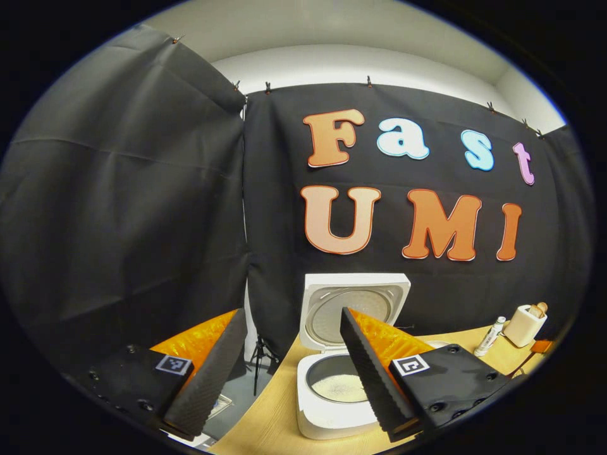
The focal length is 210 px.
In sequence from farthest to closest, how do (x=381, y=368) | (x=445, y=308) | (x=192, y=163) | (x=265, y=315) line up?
1. (x=265, y=315)
2. (x=445, y=308)
3. (x=192, y=163)
4. (x=381, y=368)

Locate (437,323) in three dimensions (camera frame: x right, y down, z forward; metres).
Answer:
(0.641, 0.509, 0.698)

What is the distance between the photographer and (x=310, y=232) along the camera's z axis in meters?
0.87

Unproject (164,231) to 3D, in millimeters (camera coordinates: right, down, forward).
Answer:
(-405, 13, 491)

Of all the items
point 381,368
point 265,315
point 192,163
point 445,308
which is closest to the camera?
point 381,368

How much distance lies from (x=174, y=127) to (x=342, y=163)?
673 mm

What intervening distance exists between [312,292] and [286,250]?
1.866ft

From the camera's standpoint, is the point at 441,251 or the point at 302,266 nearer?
the point at 441,251

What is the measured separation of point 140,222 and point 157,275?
0.18 metres

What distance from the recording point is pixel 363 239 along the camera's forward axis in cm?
80.2

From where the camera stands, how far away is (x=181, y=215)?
56.2 centimetres

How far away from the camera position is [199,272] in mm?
643

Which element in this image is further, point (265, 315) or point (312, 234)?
point (265, 315)

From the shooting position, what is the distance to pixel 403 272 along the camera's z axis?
755 millimetres

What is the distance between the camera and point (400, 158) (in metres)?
0.74

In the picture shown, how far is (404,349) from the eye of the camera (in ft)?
0.27

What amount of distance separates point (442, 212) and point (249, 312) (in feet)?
3.57

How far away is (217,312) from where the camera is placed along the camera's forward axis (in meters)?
0.72

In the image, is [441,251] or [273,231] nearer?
[441,251]

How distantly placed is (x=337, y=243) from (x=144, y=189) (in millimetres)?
737

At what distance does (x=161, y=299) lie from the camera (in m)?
0.46

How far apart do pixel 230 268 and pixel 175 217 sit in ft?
1.29

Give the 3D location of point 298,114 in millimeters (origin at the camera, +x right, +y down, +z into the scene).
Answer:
(-19, -630, 851)
